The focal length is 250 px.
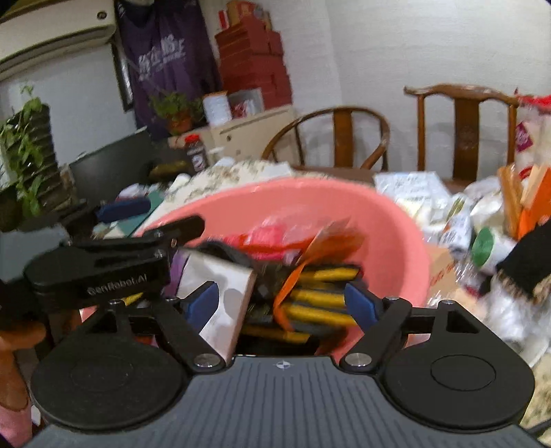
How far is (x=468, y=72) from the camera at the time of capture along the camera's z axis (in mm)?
867

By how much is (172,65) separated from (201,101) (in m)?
0.493

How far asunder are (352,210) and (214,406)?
0.312 m

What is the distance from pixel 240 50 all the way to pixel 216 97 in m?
0.368

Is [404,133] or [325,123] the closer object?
[404,133]

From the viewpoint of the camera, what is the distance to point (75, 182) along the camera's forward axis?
90.3 cm

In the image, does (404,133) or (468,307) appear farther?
(404,133)

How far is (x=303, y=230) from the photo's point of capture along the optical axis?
1.271 ft

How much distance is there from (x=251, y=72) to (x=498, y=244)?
1430 mm

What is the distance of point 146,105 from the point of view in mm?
1373

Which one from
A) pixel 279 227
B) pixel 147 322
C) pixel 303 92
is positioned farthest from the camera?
pixel 303 92

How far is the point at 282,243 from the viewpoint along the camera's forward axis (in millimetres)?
355

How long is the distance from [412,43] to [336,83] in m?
0.540

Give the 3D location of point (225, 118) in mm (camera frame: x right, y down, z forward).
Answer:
(-304, -530, 1227)

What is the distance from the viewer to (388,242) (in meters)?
0.257

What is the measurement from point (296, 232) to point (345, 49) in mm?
1343

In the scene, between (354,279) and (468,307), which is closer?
(468,307)

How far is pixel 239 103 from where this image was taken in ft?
4.275

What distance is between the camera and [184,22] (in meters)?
1.320

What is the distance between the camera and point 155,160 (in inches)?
43.86

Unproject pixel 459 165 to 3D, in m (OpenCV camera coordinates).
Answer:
(0.683, -0.222, 0.828)

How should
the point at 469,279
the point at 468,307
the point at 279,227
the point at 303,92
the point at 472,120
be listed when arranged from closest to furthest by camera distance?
the point at 468,307 → the point at 469,279 → the point at 279,227 → the point at 472,120 → the point at 303,92

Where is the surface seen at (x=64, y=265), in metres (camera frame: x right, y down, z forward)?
(-0.117, 0.023, 0.098)
